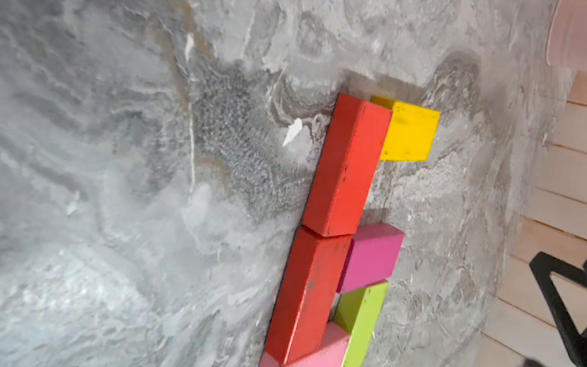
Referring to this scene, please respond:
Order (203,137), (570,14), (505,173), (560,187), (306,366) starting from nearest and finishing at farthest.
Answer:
(203,137) < (306,366) < (570,14) < (505,173) < (560,187)

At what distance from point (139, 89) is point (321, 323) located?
0.143 meters

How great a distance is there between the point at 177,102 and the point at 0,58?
1.84 inches

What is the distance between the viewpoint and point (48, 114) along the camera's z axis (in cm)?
10.5

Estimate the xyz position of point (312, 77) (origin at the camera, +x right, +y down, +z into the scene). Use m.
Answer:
(0.008, -0.041, 0.172)

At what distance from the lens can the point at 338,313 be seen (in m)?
0.252

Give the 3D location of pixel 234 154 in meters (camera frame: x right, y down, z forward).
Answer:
(-0.021, -0.010, 0.155)

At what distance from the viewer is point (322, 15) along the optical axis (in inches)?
6.45

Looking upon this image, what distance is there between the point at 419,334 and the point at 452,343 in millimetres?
137

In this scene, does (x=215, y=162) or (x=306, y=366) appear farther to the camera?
(x=306, y=366)

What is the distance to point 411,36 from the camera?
0.720 feet

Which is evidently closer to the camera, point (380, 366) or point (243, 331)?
point (243, 331)

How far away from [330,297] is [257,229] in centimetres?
6.0

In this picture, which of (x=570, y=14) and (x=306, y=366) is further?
(x=570, y=14)

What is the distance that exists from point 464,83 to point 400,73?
0.095m

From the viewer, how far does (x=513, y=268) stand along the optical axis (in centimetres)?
65.8

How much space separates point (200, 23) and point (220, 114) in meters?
0.029

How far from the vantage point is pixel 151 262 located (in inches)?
5.71

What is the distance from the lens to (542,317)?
658 mm

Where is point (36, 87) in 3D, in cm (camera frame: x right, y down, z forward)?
(-6.1, -2.2, 10.1)

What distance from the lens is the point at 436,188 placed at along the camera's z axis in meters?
0.318

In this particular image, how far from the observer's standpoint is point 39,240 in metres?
0.115

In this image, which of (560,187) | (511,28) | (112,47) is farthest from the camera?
(560,187)
